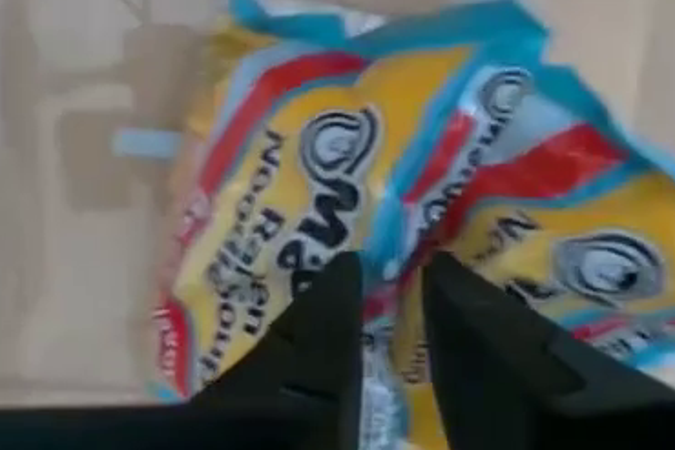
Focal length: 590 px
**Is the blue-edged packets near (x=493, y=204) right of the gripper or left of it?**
right

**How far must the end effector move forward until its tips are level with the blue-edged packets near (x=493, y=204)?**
1.5 in

